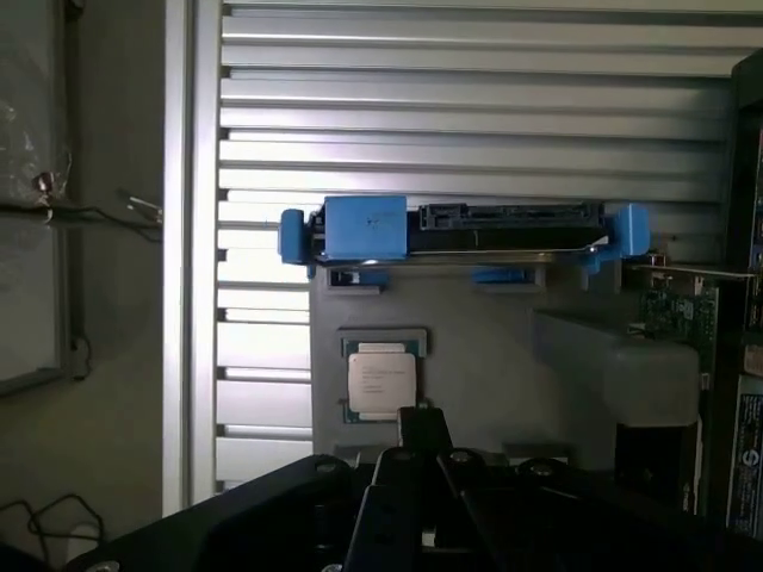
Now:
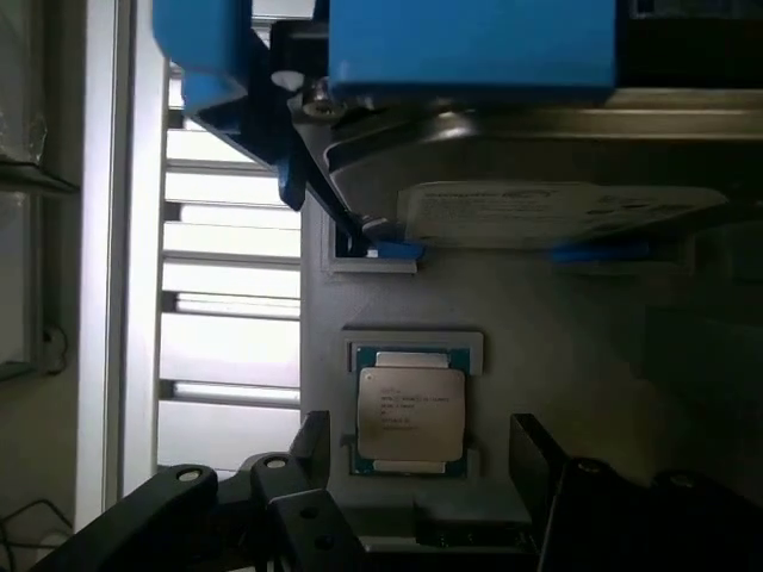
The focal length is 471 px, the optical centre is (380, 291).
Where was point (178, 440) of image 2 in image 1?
[230, 406]
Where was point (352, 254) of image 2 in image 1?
[341, 283]
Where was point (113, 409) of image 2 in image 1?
[186, 387]
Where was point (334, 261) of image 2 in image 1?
[330, 288]
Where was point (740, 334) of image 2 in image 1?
[562, 326]
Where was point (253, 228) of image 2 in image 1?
[277, 265]
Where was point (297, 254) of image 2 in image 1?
[307, 281]
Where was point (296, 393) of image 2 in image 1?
[308, 373]
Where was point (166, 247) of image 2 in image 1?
[219, 279]
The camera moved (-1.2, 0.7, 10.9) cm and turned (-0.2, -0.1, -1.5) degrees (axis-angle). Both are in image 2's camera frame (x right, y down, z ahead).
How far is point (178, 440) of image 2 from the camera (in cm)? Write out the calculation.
In image 1: (230, 406)
Lens distortion: small
Corrected for the turn = (230, 406) rotated by (0.2, 0.1, 1.5) degrees = (228, 400)
Shift in x = 228 - 178 = 50 px
Pixels from centre = 228 - 380 = -152 px
Depth = (focal length * move right - pixels from centre * move ahead) / shift = (471 * (-1.2) - (-152) * 10.9) / 50 = (-565.2 - (-1656.8)) / 50 = 1091.6 / 50 = 21.8 cm
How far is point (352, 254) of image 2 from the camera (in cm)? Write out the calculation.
In image 1: (341, 283)
Lens distortion: small
Corrected for the turn = (341, 283) rotated by (0.2, 0.1, 1.5) degrees = (342, 280)
Shift in y = 280 - 254 = 26 px
Pixels from centre = 280 - 291 = -11 px
Depth = (focal length * move down - pixels from centre * move ahead) / shift = (471 * 0.7 - (-11) * 10.9) / 26 = (329.7 - (-119.9)) / 26 = 449.6 / 26 = 17.3 cm
